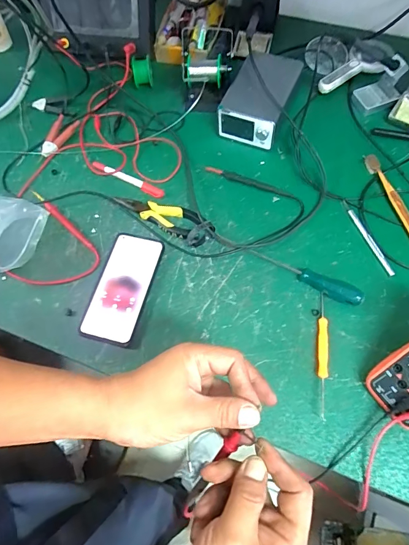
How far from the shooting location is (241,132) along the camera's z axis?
62.0cm

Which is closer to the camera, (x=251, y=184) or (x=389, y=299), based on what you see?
(x=389, y=299)

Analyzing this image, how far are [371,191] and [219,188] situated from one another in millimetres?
245

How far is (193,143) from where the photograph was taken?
25.77 inches

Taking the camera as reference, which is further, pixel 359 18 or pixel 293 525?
pixel 359 18

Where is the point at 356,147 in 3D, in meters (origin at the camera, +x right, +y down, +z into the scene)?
(0.270, -0.222, 0.649)

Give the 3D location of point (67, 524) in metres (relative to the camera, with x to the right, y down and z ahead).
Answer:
(-0.157, 0.289, 0.437)

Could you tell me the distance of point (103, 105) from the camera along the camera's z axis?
705 mm

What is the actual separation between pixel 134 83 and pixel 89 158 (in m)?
0.191

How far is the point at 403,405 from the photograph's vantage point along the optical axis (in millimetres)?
428

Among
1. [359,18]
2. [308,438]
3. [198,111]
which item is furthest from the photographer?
[359,18]

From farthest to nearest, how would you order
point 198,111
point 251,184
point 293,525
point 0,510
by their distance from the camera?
point 198,111, point 251,184, point 0,510, point 293,525

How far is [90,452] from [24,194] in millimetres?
857

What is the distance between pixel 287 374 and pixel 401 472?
0.533 ft

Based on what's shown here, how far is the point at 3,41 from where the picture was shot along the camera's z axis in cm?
78.7

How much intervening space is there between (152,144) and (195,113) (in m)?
0.101

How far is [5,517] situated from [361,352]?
1.450 feet

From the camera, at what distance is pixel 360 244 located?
55.6cm

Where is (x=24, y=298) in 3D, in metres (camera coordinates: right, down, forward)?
(-0.262, 0.038, 0.547)

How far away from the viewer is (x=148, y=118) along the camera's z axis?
27.31 inches

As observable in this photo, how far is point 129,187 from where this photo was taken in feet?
2.013

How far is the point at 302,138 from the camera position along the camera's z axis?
0.586 m

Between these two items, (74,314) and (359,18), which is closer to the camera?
(74,314)
